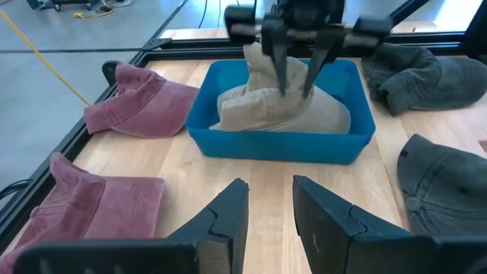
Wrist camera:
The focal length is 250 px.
Prompt: Which side edge of the image, right or left, would the hat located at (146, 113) reach first if pushed sideways along the shortest route out?
Response: left

Prompt: Pushing the hat from its left side in the image, would it travel toward the middle or the edge of the photo?
Response: the middle

